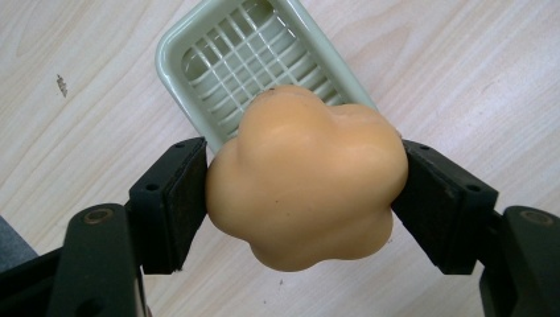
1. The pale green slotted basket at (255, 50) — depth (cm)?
17.3 cm
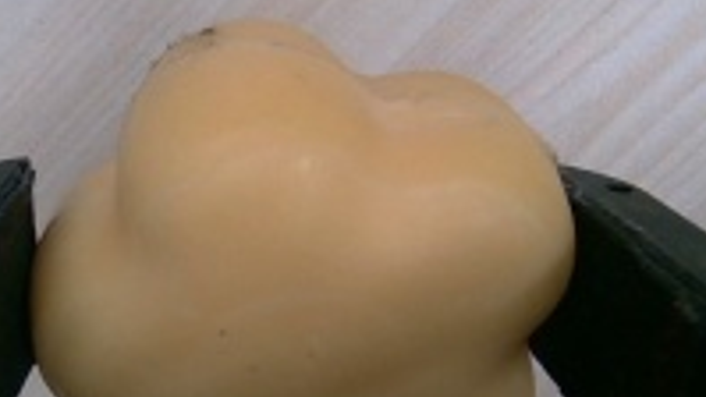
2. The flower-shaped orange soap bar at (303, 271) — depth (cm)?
7.6 cm
